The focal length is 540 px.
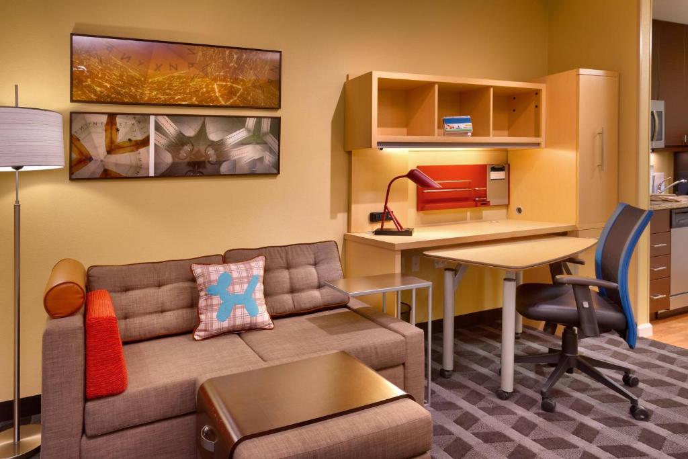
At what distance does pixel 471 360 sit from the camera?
3.51m

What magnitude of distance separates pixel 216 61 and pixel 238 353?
1705mm

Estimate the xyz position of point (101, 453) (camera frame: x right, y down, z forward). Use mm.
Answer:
(-931, 861, 2057)

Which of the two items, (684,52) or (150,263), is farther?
(684,52)

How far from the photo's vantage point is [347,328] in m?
2.78

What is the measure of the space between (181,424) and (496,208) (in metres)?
3.05

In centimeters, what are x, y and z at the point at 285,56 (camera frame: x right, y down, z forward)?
(-36, -108, 335)

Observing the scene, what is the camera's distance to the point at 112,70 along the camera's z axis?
9.37ft

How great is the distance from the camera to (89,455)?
2047 mm

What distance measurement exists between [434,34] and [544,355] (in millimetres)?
2362

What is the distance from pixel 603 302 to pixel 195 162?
7.91 feet

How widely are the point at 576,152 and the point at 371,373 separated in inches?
102

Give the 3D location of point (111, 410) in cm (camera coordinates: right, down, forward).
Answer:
(-89, 70, 206)

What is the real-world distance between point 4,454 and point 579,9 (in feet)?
15.4

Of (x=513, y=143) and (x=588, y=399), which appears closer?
(x=588, y=399)

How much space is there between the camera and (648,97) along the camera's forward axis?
12.7 ft

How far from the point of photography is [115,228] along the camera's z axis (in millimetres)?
2953

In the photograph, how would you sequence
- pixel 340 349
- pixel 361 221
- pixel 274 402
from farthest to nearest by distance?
pixel 361 221
pixel 340 349
pixel 274 402

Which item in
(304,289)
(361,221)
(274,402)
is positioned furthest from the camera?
(361,221)

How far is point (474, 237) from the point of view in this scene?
350 cm

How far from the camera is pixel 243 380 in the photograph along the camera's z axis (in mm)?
2070

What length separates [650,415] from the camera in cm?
271
